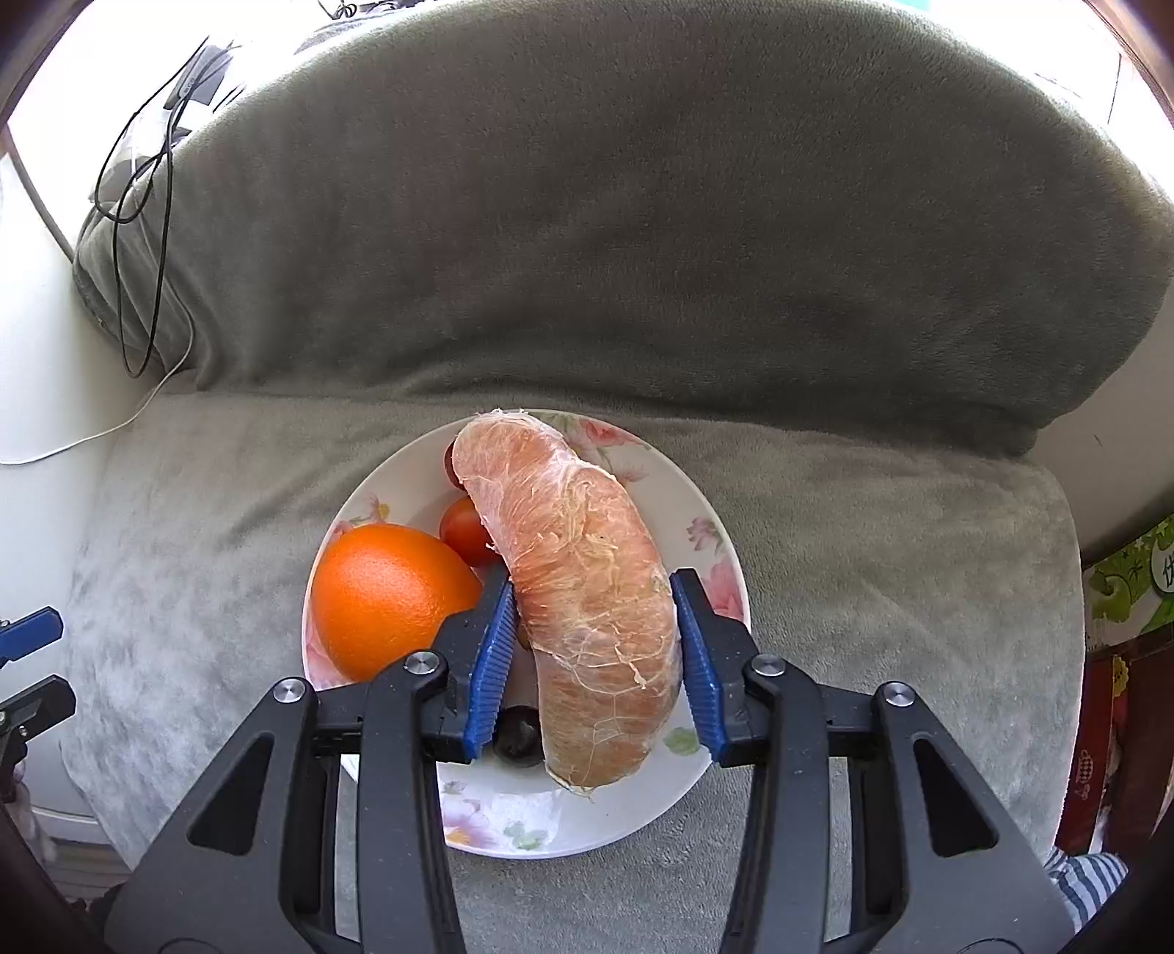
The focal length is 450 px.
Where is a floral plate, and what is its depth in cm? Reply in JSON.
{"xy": [499, 809], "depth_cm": 12.7}
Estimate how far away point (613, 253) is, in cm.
17.0
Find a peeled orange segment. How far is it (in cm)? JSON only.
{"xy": [569, 531], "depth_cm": 10.5}
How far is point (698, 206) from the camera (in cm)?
14.3
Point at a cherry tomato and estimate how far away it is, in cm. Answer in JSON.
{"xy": [462, 531], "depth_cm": 17.2}
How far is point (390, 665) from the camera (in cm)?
7.4
